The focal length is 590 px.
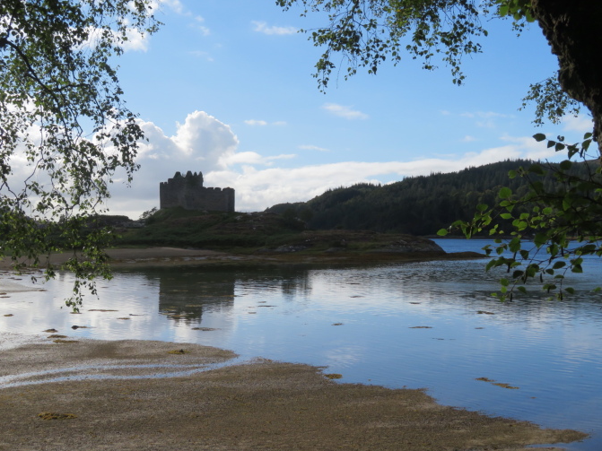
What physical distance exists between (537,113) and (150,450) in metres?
14.3

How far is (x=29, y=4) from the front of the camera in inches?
381

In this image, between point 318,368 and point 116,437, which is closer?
point 116,437

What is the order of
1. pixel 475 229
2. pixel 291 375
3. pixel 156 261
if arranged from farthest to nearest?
pixel 156 261
pixel 291 375
pixel 475 229

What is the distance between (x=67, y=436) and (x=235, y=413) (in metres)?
2.71

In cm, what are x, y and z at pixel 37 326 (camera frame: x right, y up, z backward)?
(-886, -340, -1980)

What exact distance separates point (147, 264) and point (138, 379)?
4747 cm

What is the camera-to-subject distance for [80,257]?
44.9 meters

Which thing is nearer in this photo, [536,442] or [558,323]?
[536,442]

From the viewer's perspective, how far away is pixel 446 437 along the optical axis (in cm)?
894

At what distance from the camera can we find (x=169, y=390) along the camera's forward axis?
11.6 m

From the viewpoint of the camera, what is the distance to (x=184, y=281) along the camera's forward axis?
38786 millimetres

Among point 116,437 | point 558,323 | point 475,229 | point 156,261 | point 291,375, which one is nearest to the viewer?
point 475,229

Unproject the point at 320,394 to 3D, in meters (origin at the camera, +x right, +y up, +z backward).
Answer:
(0.38, -3.30, -11.48)

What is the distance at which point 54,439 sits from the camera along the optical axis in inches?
330

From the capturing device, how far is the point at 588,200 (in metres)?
4.60

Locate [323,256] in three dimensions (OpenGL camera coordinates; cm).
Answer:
(271, -379, -7086)

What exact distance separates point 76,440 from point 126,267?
46793mm

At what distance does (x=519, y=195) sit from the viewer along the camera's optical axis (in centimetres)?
526

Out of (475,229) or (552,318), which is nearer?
(475,229)

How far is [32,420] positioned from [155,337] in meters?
8.68

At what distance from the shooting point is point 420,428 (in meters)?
9.37

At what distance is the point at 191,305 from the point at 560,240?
22638mm
